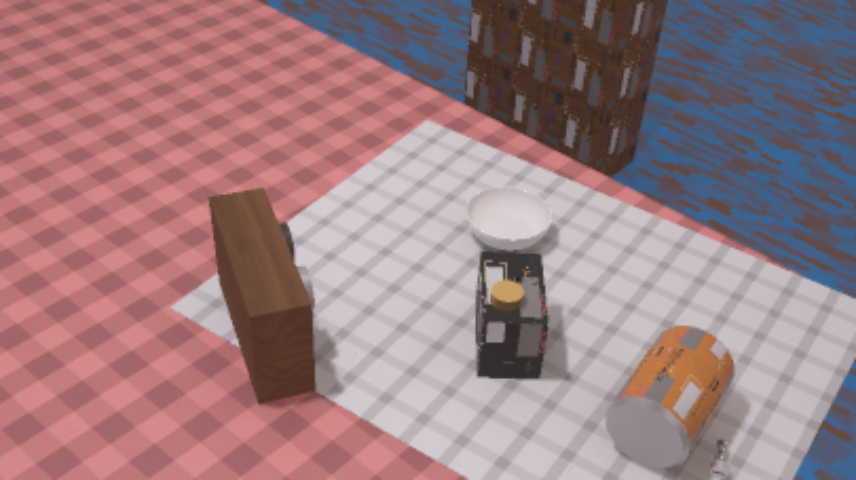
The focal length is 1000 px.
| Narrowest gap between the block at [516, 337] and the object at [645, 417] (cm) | 8 |
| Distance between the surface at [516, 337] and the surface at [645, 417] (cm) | 13 |
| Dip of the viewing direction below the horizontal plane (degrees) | 39 |
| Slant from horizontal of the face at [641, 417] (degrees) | 89 |
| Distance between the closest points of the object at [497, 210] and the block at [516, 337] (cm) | 7 |
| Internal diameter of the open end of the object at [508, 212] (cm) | 9 |
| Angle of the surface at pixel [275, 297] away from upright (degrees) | 90 |
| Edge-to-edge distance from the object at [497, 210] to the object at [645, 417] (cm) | 18 |
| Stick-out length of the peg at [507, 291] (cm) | 1 |
